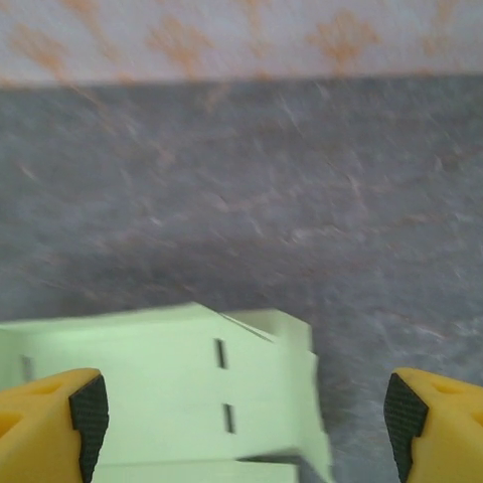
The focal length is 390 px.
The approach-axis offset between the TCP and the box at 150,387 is 13.9 cm.
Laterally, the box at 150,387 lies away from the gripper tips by 6.8 cm left.
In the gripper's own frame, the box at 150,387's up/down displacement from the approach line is 14.9 cm down.
